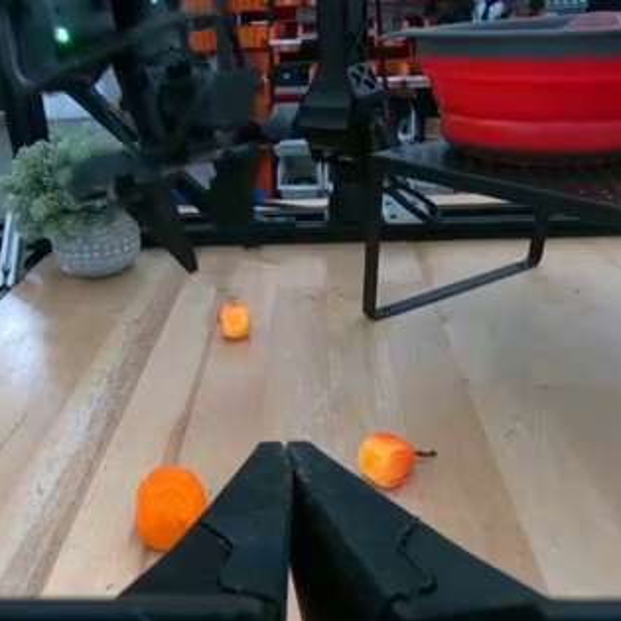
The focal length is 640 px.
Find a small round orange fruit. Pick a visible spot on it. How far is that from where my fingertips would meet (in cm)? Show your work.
Where the fingertips would meet: at (280, 468), depth: about 10.9 cm
Small round orange fruit: at (170, 501), depth: about 31.7 cm
Forward = object depth - fingertip depth = 31.7 - 10.9 = 20.8 cm
Right of the fingertips: about -3.5 cm
Down from the fingertips: about 5.2 cm
Straight-line distance = sqrt(forward^2 + right^2 + down^2) = sqrt(20.8^2 + (-3.5)^2 + 5.2^2) = 21.7 cm
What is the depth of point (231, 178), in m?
0.51
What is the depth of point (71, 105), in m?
0.70
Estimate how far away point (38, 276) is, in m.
0.69
